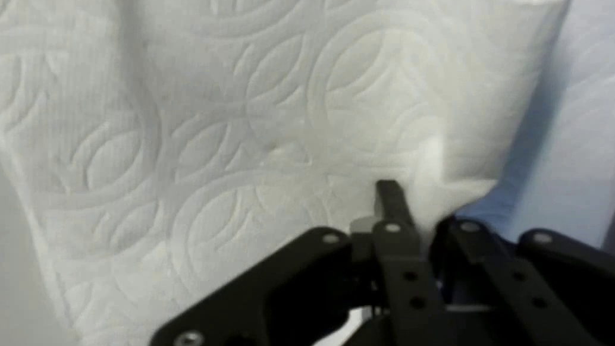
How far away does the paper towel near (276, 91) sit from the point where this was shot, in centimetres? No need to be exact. About 14 cm from the camera.
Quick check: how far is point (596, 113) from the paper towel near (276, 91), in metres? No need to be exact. 0.13 m
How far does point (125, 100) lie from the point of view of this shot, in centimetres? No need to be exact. Maybe 13 cm.
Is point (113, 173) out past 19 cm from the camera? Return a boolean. False
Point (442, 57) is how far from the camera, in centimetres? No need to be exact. I'd estimate 14 cm.
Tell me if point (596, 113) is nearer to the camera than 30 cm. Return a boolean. True
